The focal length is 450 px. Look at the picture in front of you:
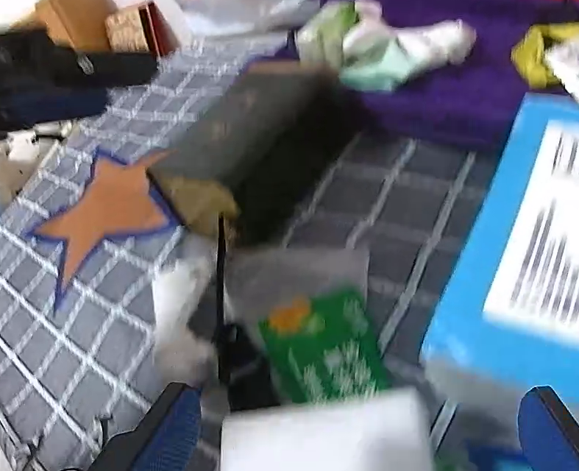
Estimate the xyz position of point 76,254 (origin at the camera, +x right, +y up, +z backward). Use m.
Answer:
(-0.181, -0.013, -0.355)

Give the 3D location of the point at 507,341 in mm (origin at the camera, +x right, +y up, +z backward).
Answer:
(73, -36, -138)

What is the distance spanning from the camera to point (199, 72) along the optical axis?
498 mm

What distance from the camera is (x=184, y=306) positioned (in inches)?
10.78

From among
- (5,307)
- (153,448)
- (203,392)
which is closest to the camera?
(153,448)

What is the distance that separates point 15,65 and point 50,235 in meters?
0.300

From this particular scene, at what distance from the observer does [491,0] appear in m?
0.364

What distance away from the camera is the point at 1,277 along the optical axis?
378 millimetres

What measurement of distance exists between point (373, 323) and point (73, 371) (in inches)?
7.97

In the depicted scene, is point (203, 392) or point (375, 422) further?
point (203, 392)

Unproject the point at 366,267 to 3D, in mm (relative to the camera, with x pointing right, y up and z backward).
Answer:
(42, -17, -245)

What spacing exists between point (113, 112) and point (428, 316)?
17.94 inches

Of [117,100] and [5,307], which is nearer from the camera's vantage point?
[5,307]

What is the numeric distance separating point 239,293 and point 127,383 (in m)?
0.089

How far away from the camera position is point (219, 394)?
0.226 meters

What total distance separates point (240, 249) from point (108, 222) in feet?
0.496

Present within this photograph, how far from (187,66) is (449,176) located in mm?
377

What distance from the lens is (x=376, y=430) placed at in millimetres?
146

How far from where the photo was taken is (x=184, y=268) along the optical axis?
29.5cm

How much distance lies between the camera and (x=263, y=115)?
269 millimetres

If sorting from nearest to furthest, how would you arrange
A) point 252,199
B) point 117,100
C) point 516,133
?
1. point 516,133
2. point 252,199
3. point 117,100

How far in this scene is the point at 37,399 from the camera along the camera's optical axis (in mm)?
267

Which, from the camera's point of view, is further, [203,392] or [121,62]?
[203,392]
